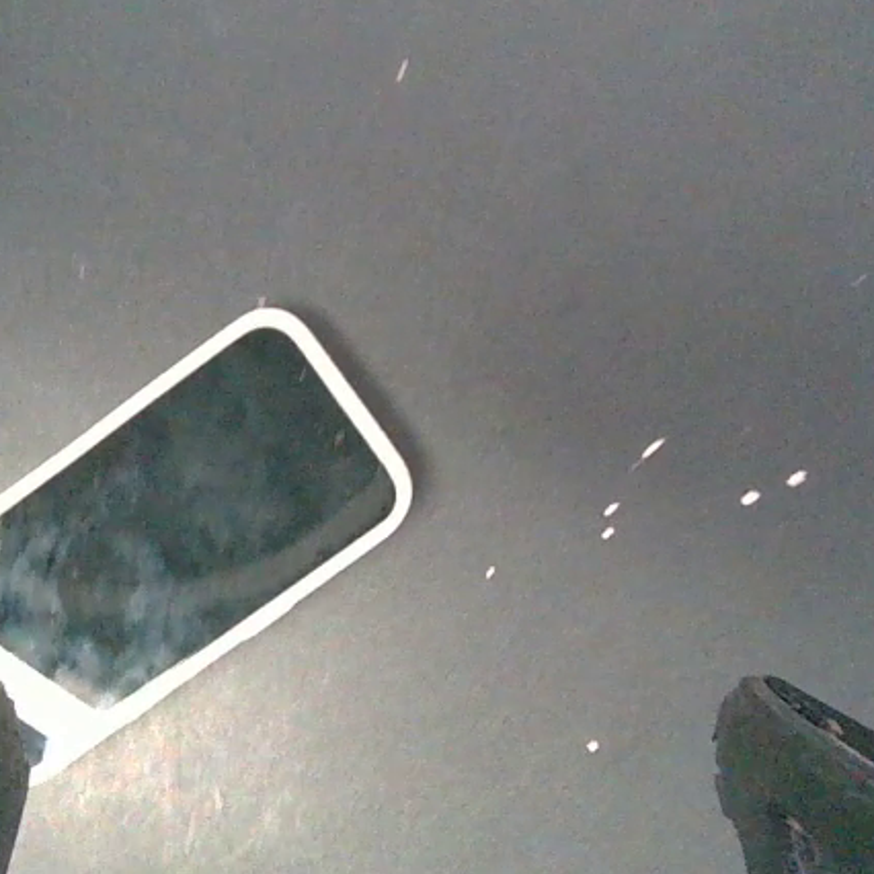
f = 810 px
The gripper's remaining advance to be level with the phone at (243,479) is 14 cm.
Centering the tool tip on the phone at (243,479) calls for a sideways translation of 4 cm left.
